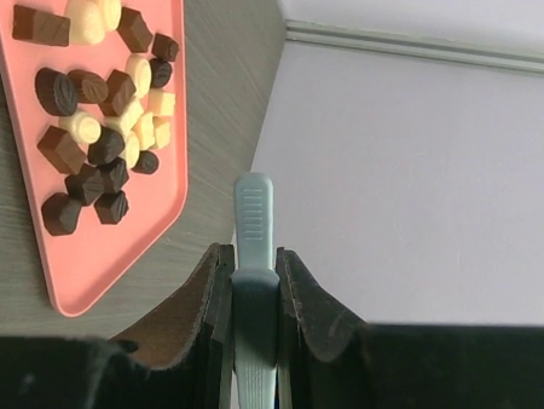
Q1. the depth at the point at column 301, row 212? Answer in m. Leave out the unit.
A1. 0.82

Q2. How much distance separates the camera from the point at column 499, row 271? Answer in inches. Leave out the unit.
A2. 29

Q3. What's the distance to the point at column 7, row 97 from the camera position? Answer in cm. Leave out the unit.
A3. 28

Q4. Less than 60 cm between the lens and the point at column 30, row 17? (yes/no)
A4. Yes.

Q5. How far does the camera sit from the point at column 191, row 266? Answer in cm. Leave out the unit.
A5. 64

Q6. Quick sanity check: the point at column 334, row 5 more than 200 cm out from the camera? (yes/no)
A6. No.

